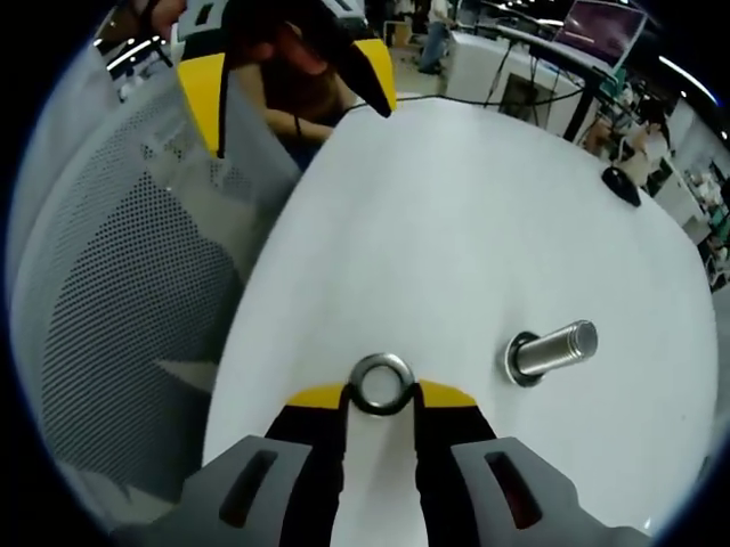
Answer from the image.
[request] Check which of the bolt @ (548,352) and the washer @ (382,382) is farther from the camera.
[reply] The washer
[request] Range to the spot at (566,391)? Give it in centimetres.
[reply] 11.8 cm
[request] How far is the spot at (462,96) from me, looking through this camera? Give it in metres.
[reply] 1.572 m
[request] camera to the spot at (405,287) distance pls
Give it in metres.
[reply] 0.157 m
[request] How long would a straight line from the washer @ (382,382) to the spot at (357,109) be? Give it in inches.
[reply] 13.1 in
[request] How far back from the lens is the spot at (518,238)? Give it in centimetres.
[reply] 17.5 cm
